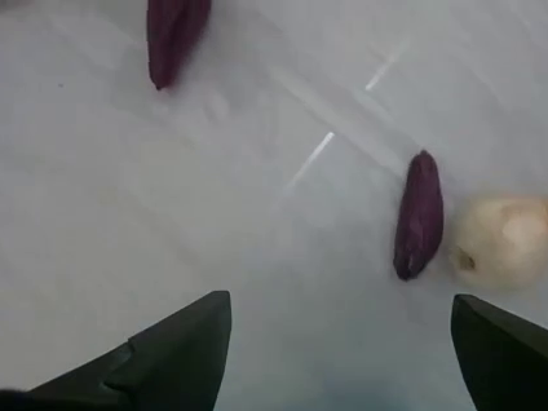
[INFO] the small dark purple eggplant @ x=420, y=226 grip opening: 1.9 cm
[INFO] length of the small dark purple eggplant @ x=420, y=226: 5.7 cm
